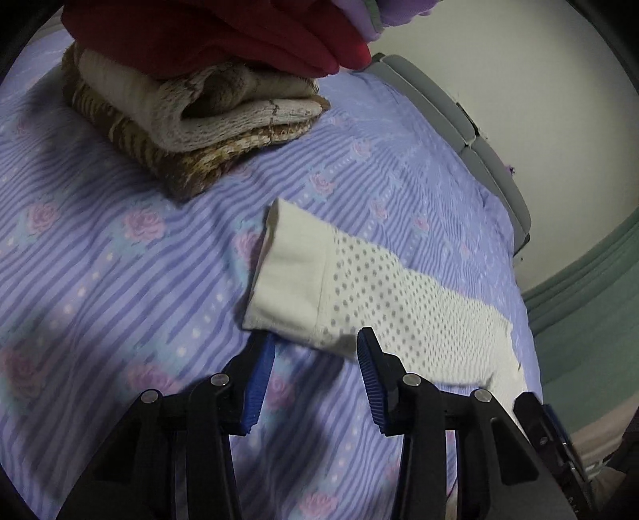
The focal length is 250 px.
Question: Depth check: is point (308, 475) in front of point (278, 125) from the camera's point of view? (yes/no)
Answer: yes

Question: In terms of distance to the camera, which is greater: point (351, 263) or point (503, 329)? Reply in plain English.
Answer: Probably point (503, 329).

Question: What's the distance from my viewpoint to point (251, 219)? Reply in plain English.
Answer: Close to 0.129 m.

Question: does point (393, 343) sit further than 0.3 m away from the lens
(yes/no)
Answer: no

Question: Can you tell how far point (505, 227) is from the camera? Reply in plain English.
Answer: 1.080 m, roughly.

